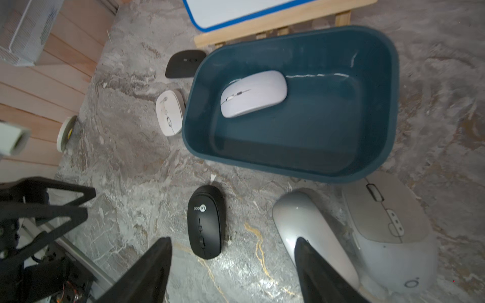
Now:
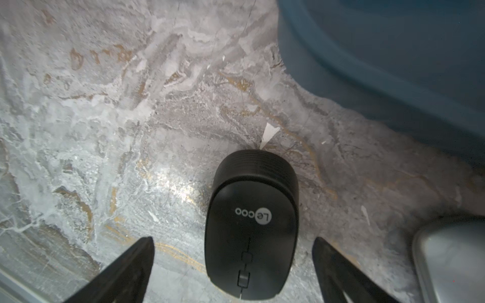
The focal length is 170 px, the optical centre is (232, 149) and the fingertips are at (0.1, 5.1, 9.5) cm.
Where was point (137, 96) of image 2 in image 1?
[165, 176]
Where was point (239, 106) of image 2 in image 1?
[200, 170]
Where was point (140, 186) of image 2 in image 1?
[166, 215]
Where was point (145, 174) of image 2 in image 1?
[168, 208]
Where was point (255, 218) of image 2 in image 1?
[200, 209]
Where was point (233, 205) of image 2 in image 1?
[193, 206]
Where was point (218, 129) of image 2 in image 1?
[194, 181]
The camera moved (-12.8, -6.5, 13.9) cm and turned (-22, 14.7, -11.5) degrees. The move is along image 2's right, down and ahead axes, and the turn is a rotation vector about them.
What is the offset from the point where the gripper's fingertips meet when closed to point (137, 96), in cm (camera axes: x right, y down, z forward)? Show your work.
Same point in image 1: (165, 176)
Lens distortion: small
Without the rotation = (165, 176) rotated by (22, -14.7, 11.5) degrees = (106, 87)
Shift in x = 106 - 137 = -31 px
Pixels from centre = 106 - 232 = -126 px
Depth = (focal length * move right - pixels from centre * move ahead) / shift = (170 * (-12.8) - (-126) * 13.9) / (-31) = (-2176 - (-1751.4)) / (-31) = -424.6 / (-31) = 13.7 cm
Right of the camera ≈ -7.7 cm
Down from the camera ≈ -3.9 cm
Offset = (right, down, depth) - fingertips = (-7.7, -3.9, 13.7) - (0.1, 5.1, 9.5) = (-7.8, -9.0, 4.2) cm
Between the fingers? no
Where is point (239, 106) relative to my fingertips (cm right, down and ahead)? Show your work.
Same point in image 1: (200, 170)
Lens distortion: small
Without the rotation = (200, 170) rotated by (22, -14.7, 11.5) degrees = (152, 90)
Shift in x = 152 - 239 = -87 px
Pixels from centre = 152 - 232 = -80 px
Depth = (focal length * move right - pixels from centre * move ahead) / shift = (170 * (-12.8) - (-80) * 13.9) / (-87) = (-2176 - (-1112)) / (-87) = -1064 / (-87) = 12.2 cm
Right of the camera ≈ 0.5 cm
Down from the camera ≈ -2.9 cm
Offset = (right, down, depth) - fingertips = (0.5, -2.9, 12.2) - (0.1, 5.1, 9.5) = (0.4, -8.0, 2.7) cm
Between the fingers? no
